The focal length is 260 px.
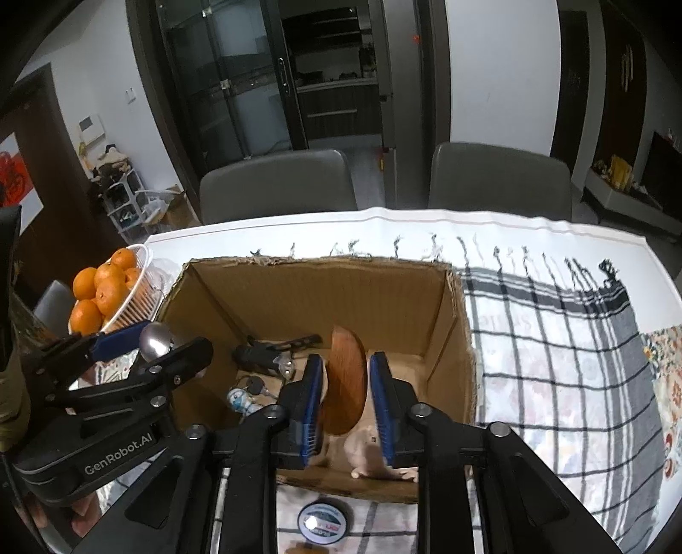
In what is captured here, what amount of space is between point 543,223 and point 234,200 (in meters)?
0.666

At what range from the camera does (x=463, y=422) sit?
110 mm

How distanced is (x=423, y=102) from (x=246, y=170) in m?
1.119

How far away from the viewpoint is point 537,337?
27.3 cm

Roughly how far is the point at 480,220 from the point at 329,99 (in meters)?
2.892

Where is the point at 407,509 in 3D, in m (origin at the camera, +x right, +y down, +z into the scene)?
(0.059, 0.205, 0.183)

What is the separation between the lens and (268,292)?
228mm

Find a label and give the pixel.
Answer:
(322, 522)

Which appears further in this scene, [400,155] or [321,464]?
[400,155]

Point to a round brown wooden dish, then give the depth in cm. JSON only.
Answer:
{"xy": [345, 384], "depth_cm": 11.8}

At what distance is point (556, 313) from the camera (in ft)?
0.946

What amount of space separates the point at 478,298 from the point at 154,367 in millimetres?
358

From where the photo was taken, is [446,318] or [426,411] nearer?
[426,411]

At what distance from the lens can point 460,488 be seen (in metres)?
0.046

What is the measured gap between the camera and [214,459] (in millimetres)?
62

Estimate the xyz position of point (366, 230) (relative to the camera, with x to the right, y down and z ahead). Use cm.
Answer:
(3.7, -11.0, 44.8)

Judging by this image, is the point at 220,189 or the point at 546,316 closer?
the point at 546,316

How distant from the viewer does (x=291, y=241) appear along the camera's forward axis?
1.502 feet

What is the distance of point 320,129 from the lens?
8.883ft
